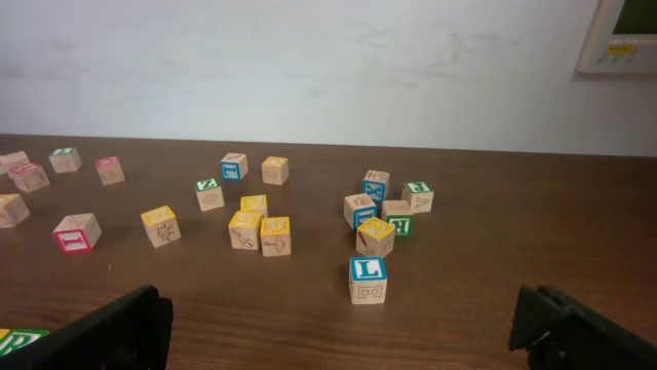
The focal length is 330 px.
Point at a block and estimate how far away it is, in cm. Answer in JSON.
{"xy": [368, 275], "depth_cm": 29.5}
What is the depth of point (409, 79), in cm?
56.0
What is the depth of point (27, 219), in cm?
42.4
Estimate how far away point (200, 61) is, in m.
0.58
